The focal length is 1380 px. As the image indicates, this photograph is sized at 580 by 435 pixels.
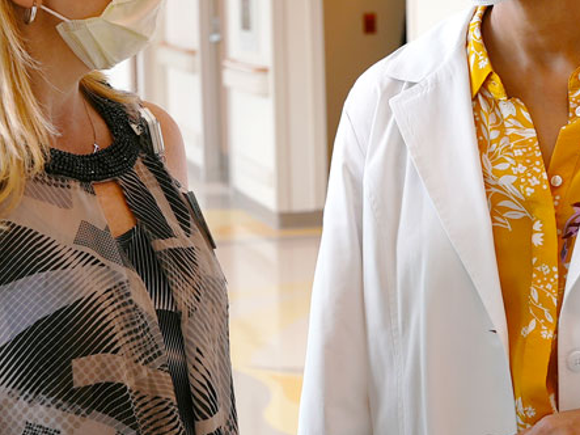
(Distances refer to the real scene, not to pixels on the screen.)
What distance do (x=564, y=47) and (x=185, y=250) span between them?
1.93 ft

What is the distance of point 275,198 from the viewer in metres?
9.12

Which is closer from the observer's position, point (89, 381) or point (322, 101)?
point (89, 381)

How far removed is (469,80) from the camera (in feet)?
5.68

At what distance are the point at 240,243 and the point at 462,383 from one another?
7.07m

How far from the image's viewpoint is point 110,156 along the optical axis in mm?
1490

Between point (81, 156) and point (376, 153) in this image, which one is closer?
point (81, 156)

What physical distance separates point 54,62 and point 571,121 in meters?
0.65

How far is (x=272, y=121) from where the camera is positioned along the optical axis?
9.03 metres

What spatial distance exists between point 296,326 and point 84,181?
5.14 m

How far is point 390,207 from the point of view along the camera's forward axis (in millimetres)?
1695

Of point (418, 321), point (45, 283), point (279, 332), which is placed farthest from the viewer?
point (279, 332)

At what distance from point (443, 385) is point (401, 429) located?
3.1 inches

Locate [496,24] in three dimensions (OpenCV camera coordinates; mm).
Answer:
(272, -254, 1815)

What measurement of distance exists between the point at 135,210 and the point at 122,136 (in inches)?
4.6

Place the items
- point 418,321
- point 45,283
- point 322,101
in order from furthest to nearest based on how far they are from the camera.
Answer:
1. point 322,101
2. point 418,321
3. point 45,283

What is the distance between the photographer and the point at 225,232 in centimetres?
908

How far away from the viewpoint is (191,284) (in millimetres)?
1504

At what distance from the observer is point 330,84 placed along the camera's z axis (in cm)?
961

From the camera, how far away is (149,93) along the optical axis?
12976 millimetres

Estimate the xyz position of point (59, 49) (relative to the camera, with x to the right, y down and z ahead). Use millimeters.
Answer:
(-249, -182, 1481)

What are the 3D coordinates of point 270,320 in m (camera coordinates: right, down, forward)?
(-0.10, 0.49, 6.68)

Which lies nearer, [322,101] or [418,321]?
[418,321]
